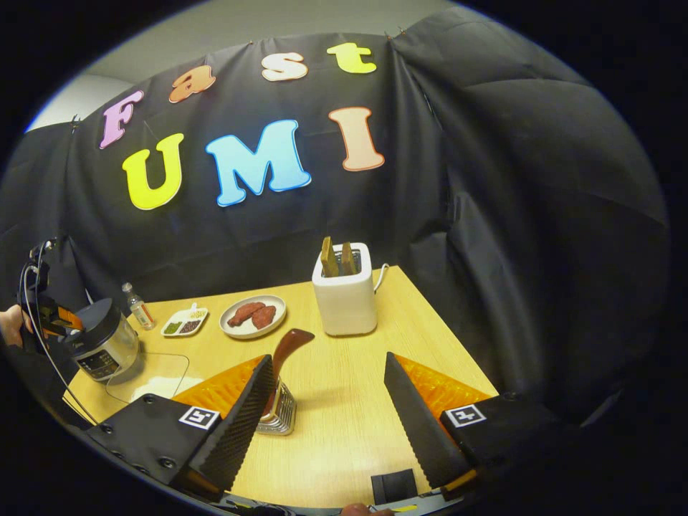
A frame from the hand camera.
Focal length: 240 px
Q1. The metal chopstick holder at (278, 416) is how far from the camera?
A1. 228 millimetres

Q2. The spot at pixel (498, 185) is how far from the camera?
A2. 622 millimetres

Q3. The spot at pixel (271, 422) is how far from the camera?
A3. 219 millimetres

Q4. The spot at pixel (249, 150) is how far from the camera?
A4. 710 millimetres

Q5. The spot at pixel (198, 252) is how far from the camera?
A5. 776 millimetres

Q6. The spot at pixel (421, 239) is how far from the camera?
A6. 925 millimetres

